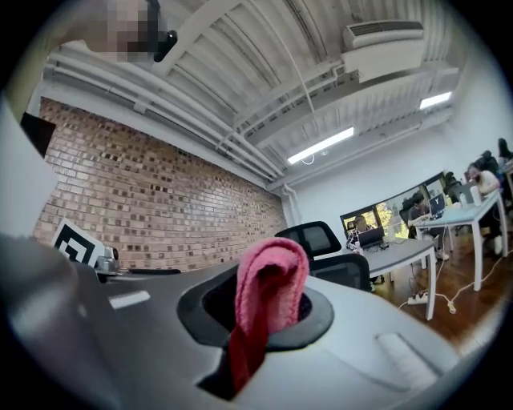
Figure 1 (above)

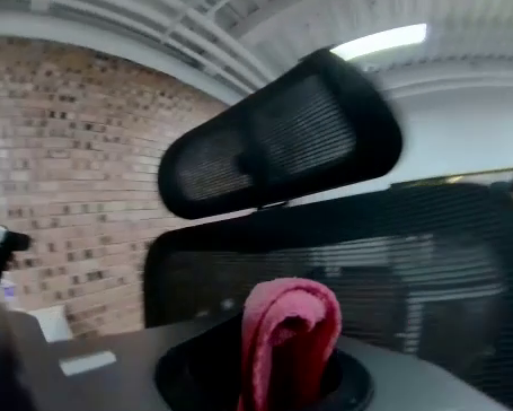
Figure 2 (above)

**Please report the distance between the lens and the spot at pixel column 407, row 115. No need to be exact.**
6 ft

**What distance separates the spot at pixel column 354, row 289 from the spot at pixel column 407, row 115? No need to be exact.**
9 ft

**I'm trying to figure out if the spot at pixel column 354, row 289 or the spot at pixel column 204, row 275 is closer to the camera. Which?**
the spot at pixel column 354, row 289

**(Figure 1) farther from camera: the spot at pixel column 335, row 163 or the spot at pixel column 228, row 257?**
the spot at pixel column 335, row 163

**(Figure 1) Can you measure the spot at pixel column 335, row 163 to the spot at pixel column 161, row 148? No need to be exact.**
10 ft

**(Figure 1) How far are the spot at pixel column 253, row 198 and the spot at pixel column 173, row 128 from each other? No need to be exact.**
6 ft

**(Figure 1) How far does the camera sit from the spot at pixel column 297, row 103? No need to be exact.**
5 ft

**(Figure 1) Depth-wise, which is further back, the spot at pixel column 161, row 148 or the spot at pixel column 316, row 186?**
the spot at pixel column 316, row 186

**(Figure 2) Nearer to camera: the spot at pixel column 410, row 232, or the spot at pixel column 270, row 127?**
the spot at pixel column 410, row 232

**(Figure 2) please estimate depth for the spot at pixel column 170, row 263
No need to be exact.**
1 ft

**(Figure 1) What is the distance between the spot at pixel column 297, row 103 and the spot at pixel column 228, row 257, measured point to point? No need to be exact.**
8 ft

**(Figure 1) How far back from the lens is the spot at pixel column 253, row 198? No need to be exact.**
7 ft

